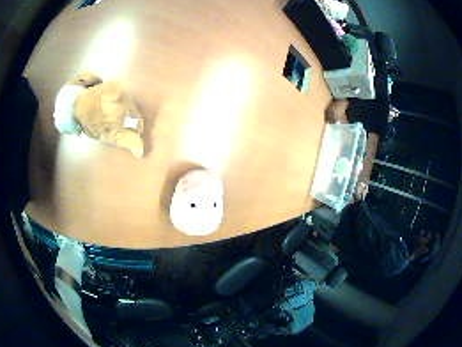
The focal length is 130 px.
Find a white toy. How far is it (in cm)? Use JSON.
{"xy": [197, 200], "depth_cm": 22.8}
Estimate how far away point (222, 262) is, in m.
1.475
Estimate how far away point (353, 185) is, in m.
0.723
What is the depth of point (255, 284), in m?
1.079
